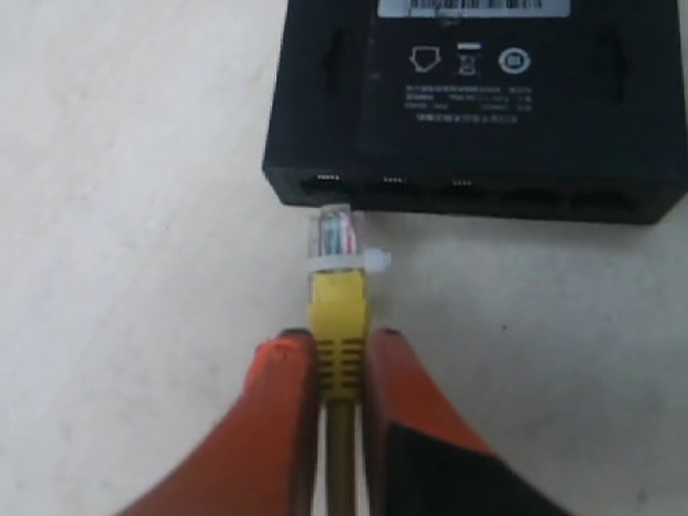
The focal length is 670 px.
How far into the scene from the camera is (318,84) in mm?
144

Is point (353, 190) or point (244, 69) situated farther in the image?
point (244, 69)

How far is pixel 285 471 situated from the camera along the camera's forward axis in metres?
0.077

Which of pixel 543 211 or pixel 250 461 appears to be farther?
pixel 543 211

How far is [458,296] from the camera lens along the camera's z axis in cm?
15.0

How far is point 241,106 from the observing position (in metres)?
0.168

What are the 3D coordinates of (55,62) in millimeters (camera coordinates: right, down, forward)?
(-77, -52, 177)

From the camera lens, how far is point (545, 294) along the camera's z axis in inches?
5.87

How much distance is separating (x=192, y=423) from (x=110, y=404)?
0.019m

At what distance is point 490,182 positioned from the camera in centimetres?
13.7

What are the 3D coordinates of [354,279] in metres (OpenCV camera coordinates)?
(0.002, 0.004, 0.117)

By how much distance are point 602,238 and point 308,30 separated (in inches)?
3.16

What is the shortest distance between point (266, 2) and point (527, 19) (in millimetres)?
72

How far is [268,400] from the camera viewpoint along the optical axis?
92 mm

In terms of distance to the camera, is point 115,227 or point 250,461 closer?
point 250,461

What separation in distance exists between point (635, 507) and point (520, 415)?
0.026m

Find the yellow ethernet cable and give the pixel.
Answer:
(339, 314)

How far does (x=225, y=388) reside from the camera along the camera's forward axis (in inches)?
5.89

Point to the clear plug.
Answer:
(337, 238)
